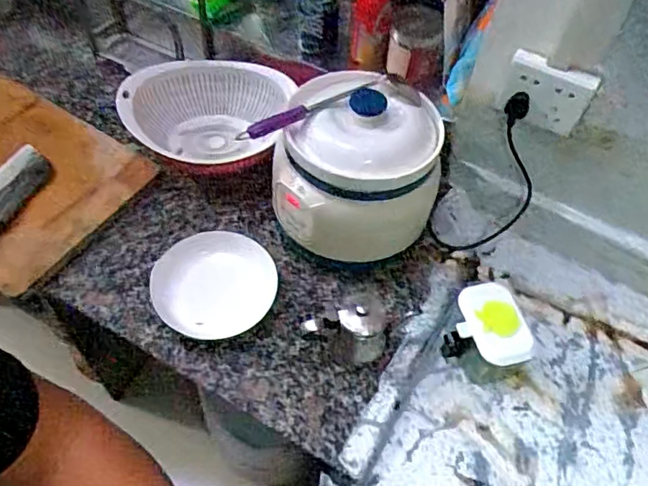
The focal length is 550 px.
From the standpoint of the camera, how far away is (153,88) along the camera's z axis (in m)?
0.906

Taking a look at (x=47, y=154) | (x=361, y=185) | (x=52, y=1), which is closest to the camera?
(x=361, y=185)

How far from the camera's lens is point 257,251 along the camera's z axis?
802 mm

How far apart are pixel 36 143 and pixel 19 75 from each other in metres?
0.212

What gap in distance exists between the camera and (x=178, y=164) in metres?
0.879

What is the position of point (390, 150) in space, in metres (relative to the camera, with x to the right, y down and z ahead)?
(0.083, -0.115, 0.685)

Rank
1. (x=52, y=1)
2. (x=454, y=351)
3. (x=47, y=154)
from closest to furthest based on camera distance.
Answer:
1. (x=454, y=351)
2. (x=47, y=154)
3. (x=52, y=1)

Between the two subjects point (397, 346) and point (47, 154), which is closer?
point (397, 346)

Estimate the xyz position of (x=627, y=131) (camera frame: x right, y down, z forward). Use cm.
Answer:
(38.8, -14.2, 70.5)

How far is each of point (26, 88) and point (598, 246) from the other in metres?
0.990

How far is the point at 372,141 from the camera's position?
27.18 inches

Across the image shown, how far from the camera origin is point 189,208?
0.871 meters

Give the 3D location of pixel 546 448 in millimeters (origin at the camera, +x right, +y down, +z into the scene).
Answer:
(289, 267, 717)

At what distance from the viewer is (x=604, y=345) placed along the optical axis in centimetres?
80.8

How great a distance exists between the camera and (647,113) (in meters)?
0.678

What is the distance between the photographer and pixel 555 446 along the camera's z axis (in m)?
0.720

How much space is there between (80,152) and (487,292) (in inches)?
26.07

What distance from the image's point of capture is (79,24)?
1011 millimetres

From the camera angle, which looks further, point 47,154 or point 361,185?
point 47,154

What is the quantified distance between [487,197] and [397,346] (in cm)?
29.1

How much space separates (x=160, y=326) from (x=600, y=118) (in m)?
0.638

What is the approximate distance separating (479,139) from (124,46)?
0.652m

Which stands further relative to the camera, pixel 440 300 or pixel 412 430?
pixel 440 300
